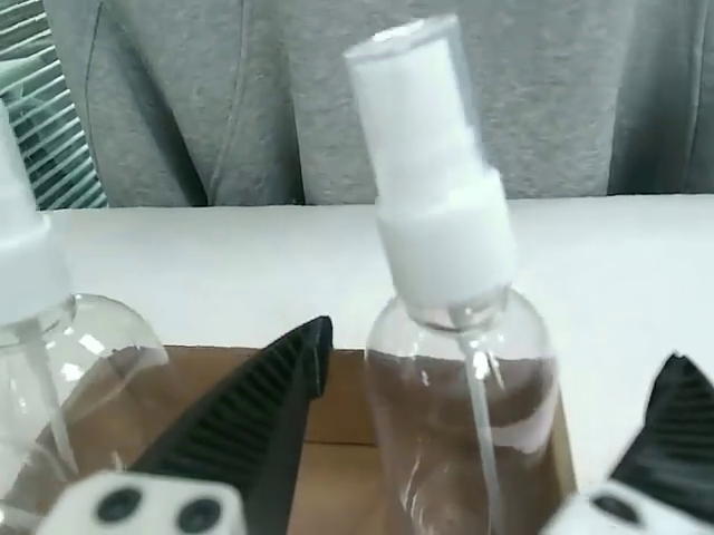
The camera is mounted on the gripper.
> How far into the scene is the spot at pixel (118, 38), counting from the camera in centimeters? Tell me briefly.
Close to 35.9 cm.
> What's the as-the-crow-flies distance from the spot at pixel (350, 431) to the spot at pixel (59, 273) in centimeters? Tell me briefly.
Looks like 12.3 cm.
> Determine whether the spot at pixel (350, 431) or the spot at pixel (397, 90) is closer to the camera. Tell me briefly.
The spot at pixel (397, 90), by the look of it.
